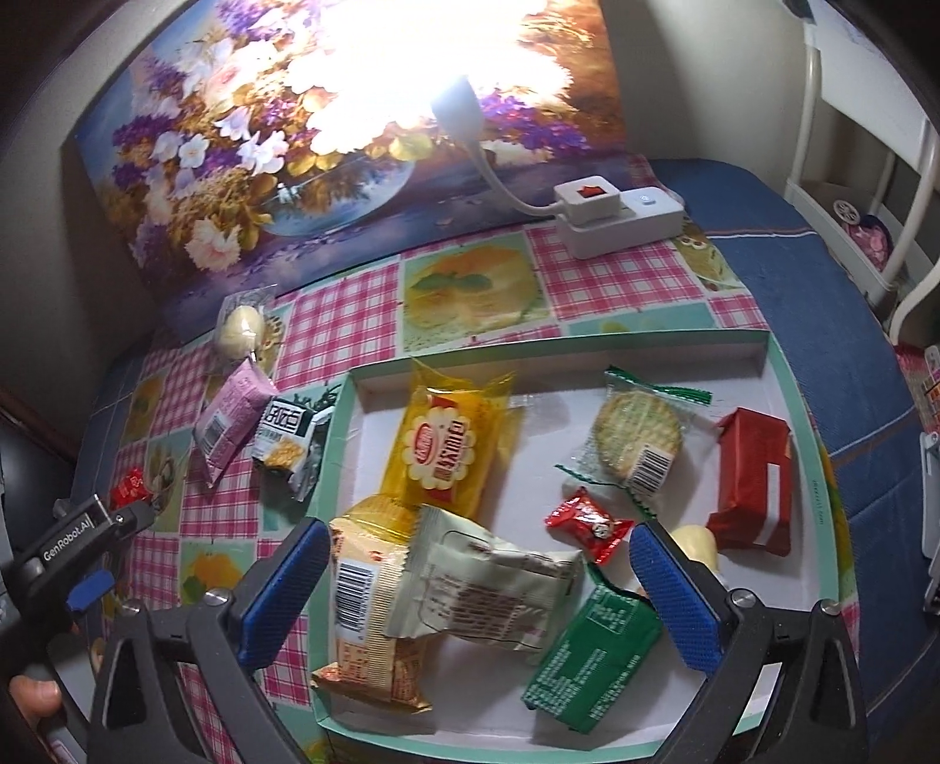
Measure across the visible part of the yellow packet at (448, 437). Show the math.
Physical span ~ 5.1 cm
Edges: (400, 425), (495, 450)
Apparent span = sqrt((495 - 400)**2 + (450 - 425)**2) = 98 px
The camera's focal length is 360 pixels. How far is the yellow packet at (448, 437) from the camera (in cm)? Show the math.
Distance = focal length * physical span / apparent span = 360 * 5.1 / 98 = 18.7 cm
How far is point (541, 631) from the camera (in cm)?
14.7
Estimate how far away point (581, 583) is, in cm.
16.9
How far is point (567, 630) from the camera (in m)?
0.139
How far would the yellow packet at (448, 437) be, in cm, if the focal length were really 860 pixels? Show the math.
Distance = focal length * physical span / apparent span = 860 * 5.1 / 98 = 44.8 cm
